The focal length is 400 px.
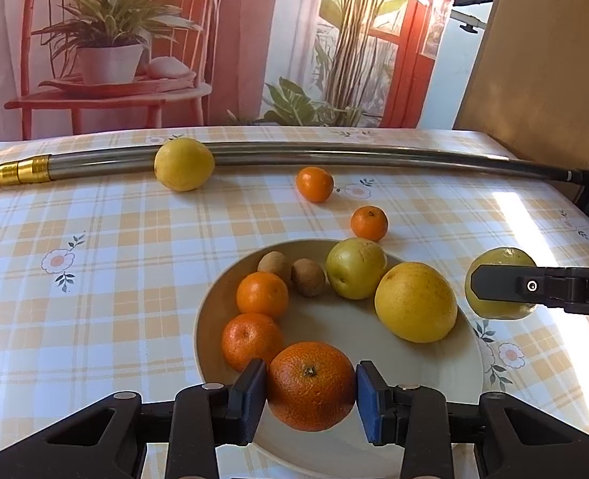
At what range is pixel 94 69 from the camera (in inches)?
27.57

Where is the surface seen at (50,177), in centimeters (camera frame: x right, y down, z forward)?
(-27.3, -7.5, 38.7)

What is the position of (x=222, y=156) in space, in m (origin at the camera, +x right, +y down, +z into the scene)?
(-0.081, -0.093, 0.439)

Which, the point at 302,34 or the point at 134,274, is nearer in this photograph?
the point at 134,274

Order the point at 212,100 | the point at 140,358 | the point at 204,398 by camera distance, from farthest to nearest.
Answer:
the point at 212,100 → the point at 140,358 → the point at 204,398

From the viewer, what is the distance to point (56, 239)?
32.4 centimetres

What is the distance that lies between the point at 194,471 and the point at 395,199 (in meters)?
0.421

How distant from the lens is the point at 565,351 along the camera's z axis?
0.296 metres

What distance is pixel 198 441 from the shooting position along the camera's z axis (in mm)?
73

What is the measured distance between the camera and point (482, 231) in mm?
428

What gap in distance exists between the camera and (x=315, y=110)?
87.4cm

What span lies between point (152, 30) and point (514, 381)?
2.666ft

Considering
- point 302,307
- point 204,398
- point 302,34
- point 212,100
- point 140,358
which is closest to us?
point 204,398

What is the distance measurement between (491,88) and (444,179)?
0.363m

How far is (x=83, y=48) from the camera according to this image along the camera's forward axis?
26.12 inches

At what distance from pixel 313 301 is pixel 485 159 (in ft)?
1.315

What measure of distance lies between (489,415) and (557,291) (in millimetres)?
99

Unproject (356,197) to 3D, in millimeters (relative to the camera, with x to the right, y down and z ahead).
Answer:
(68, -47, 442)

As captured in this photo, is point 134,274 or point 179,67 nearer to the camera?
point 134,274

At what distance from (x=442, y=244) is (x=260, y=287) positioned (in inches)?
8.74

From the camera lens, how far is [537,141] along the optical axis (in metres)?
0.695

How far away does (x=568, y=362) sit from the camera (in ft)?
0.939

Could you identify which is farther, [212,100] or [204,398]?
[212,100]
